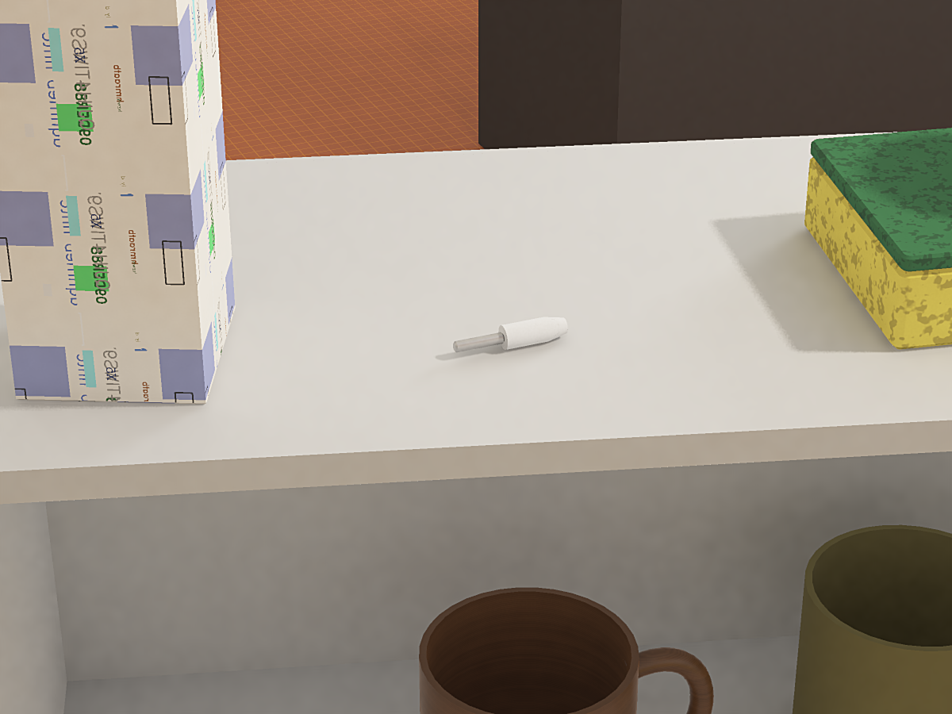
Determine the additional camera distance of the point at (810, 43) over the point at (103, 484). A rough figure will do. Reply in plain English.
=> The camera's distance to the point at (810, 43) is greater than its distance to the point at (103, 484) by 103 inches.
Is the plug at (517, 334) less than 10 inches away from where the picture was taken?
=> nope
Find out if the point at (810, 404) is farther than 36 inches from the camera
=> nope
